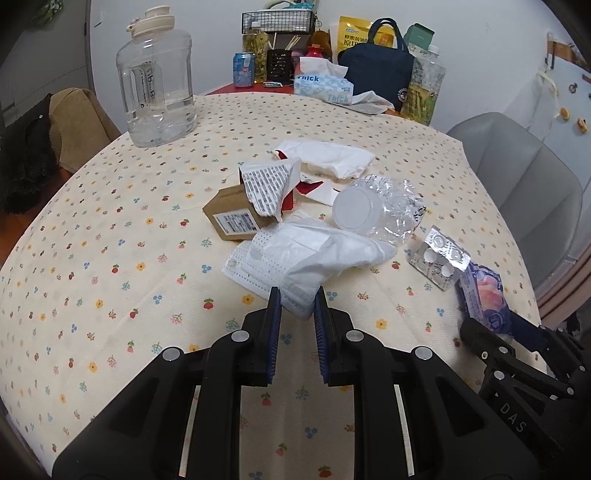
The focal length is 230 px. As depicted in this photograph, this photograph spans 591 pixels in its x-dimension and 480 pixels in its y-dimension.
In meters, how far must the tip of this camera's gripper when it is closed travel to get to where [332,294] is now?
0.030

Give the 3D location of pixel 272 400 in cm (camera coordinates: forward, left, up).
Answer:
(9.8, 1.2, -8.8)

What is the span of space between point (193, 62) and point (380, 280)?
117.7 centimetres

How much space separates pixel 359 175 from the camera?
8.95 inches

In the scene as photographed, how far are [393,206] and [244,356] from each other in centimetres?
15.1

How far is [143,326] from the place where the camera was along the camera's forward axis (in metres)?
0.114

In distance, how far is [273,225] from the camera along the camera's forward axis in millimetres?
141

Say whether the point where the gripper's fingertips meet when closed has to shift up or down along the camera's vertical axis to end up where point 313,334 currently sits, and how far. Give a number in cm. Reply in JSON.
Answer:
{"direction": "down", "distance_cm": 2.4}

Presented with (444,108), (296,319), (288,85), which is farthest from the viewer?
(444,108)

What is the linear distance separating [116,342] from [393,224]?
0.217m

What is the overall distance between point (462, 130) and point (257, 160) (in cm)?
58.9

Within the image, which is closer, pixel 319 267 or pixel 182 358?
pixel 182 358

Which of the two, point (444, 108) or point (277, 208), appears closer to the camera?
point (277, 208)

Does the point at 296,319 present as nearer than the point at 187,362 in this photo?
No

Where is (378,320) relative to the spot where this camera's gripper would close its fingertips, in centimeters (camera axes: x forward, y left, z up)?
(0.4, -5.4, -2.0)

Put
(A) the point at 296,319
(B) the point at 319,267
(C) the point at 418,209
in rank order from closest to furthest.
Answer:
(B) the point at 319,267, (A) the point at 296,319, (C) the point at 418,209

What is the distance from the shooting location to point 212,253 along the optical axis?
0.524 ft

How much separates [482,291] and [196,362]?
0.194 m

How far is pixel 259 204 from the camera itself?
133 mm

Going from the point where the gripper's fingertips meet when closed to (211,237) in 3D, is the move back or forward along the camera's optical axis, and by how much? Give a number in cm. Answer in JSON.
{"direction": "forward", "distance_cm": 4.0}

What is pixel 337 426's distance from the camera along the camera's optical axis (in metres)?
0.089

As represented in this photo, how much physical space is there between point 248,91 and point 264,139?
0.382m

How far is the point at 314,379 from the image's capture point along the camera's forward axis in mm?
108

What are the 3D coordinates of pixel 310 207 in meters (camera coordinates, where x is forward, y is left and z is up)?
(0.201, -0.013, 0.025)

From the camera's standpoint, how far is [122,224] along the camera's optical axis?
169 mm

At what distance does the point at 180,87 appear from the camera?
0.250 meters

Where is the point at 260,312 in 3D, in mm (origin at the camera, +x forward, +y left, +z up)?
(97, 16, -34)
